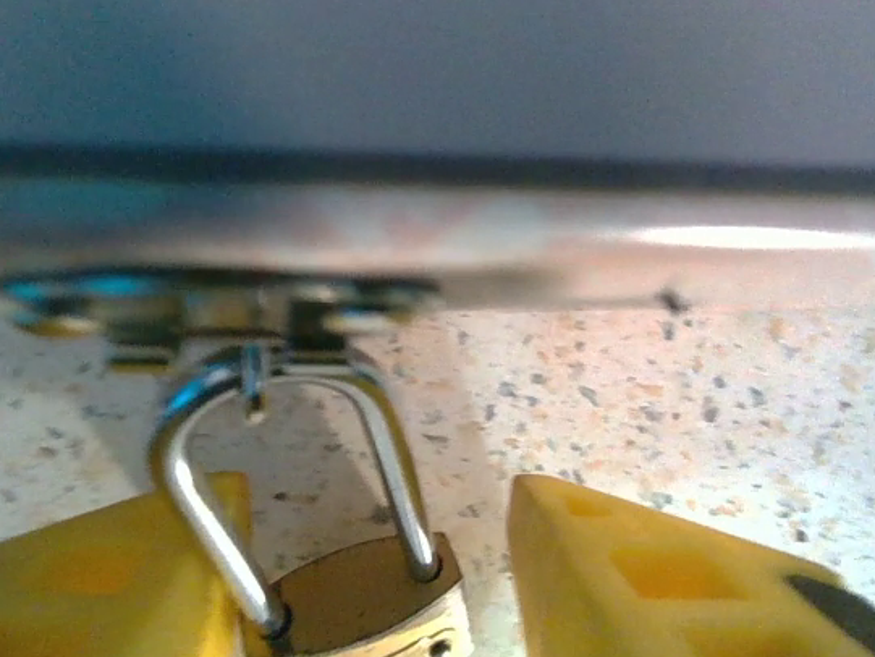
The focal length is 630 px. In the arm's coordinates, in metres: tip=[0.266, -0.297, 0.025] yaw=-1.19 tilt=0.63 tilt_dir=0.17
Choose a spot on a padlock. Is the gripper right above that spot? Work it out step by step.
Padlock: pixel (356, 609)
Spot straight below the gripper: (365, 492)
Offset right in the picture ≈ -0.004 m
Offset up in the picture ≈ -0.011 m
Picture right, in the arm's axes = (cos(yaw), sin(yaw)) = (cos(-1.19), sin(-1.19)) = (0.372, -0.928)
Picture up, in the arm's axes = (-sin(yaw), cos(yaw)) = (0.928, 0.372)
Move = offset right * picture right + offset up * picture up = -0.004 * (0.372, -0.928) + (-0.011) * (0.928, 0.372) = (-0.012, 0.000) m
Goal = tip + move = (0.266, -0.297) + (-0.012, 0.000) = (0.254, -0.297) m
Distance to move = sqrt((-0.012)^2 + 0.000^2) = 0.012 m
Lined up (within 0.02 m)? 0.012 < 0.02, so yes
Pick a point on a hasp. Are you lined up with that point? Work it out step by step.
Hasp: pixel (232, 314)
Spot straight below the gripper: (365, 492)
Offset right in the picture ≈ -0.019 m
Offset up in the picture ≈ 0.025 m
Picture right, in the arm's axes = (cos(yaw), sin(yaw)) = (cos(-1.19), sin(-1.19)) = (0.372, -0.928)
Picture up, in the arm's axes = (-sin(yaw), cos(yaw)) = (0.928, 0.372)
Move = offset right * picture right + offset up * picture up = -0.019 * (0.372, -0.928) + 0.025 * (0.928, 0.372) = (0.016, 0.027) m
Goal = tip + move = (0.266, -0.297) + (0.016, 0.027) = (0.282, -0.270) m
Distance to move = sqrt(0.016^2 + 0.027^2) = 0.031 m
Lined up (within 0.02 m)? 0.031 >= 0.02, so no
